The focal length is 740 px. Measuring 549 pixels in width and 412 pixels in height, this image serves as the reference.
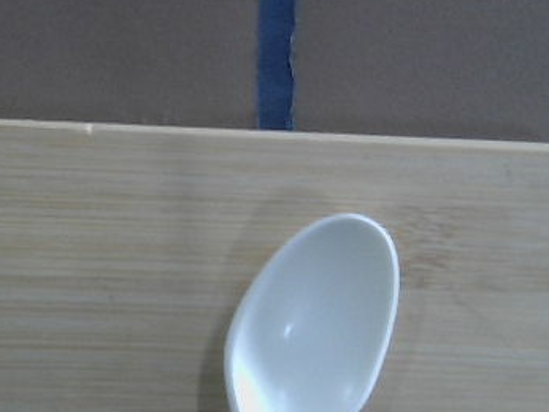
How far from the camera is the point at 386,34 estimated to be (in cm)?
19.0

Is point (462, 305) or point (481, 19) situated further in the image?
point (481, 19)

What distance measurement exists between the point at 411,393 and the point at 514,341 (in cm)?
2.7

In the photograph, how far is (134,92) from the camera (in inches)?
7.04

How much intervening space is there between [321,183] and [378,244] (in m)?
0.019

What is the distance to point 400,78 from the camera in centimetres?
19.0

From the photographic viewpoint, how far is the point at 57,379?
0.518ft

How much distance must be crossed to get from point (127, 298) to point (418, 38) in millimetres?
97

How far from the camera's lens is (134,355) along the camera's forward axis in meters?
0.161

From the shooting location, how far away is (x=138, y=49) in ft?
0.589

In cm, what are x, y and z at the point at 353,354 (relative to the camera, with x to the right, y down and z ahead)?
(1.7, 3.2, 16.3)

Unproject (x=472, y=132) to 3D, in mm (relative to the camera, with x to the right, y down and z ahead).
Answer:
(49, -18, 193)

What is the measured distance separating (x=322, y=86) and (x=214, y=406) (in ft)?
0.269

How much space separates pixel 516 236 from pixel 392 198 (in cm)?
3.0

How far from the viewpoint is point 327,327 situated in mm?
163

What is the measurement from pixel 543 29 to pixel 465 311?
0.251 feet

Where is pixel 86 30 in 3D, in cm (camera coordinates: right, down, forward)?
(-4.6, -4.3, 17.8)

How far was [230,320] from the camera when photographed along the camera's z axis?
6.51 inches

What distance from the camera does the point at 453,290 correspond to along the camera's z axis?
174 millimetres

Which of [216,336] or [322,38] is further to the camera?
[322,38]

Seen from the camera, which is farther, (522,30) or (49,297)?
(522,30)
